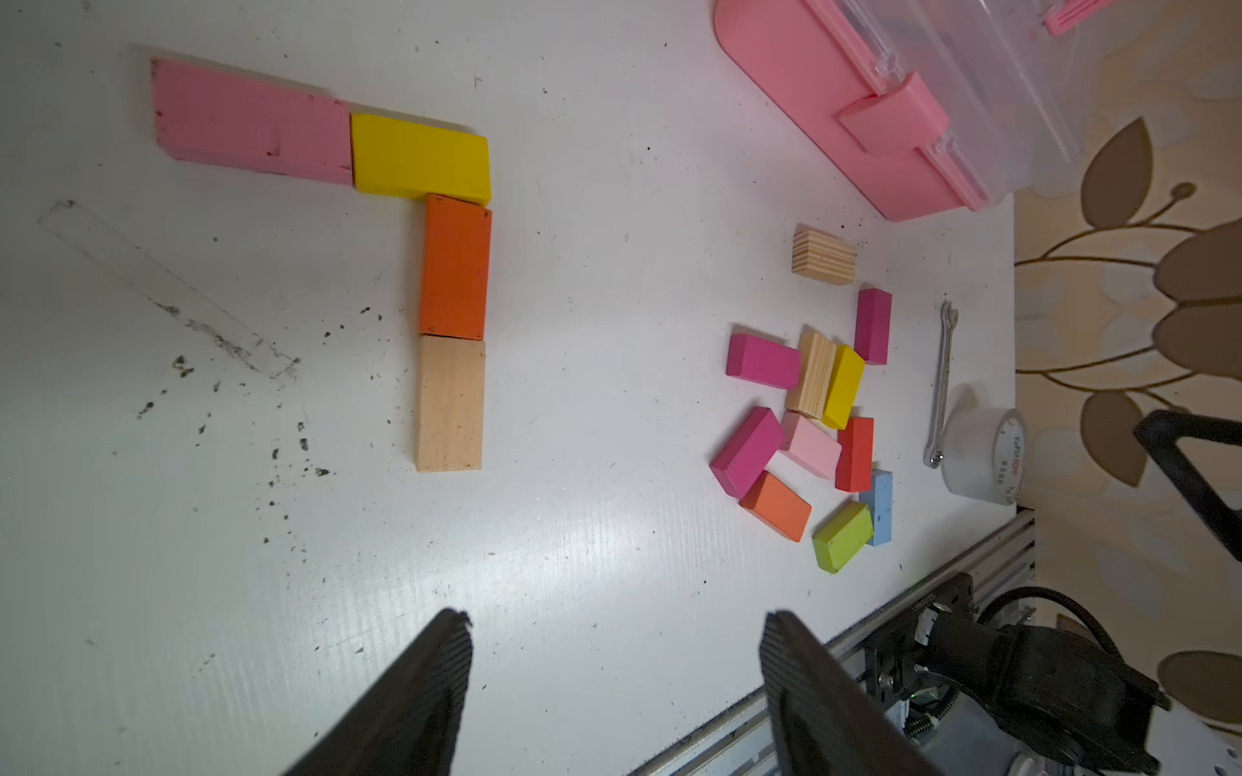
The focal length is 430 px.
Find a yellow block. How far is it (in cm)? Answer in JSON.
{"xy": [420, 157], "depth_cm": 19.6}
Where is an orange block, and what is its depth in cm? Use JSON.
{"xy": [455, 268], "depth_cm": 20.3}
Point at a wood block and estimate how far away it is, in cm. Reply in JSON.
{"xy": [447, 403], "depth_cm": 20.3}
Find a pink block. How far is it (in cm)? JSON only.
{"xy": [252, 120], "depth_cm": 16.6}
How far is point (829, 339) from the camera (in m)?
0.365
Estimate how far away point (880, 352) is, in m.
0.378
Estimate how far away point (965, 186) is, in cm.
33.4
